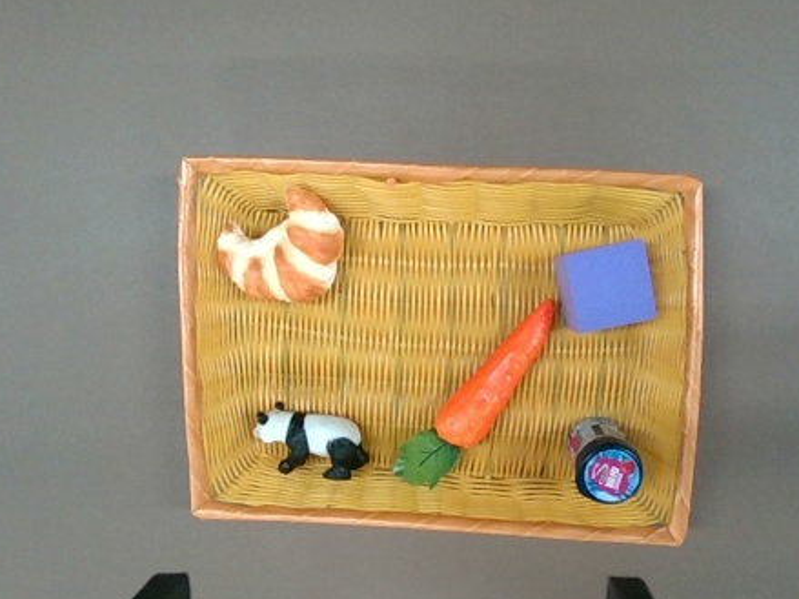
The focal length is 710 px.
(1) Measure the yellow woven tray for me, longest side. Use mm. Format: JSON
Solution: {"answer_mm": 399}
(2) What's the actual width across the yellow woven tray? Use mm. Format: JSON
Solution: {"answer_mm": 278}
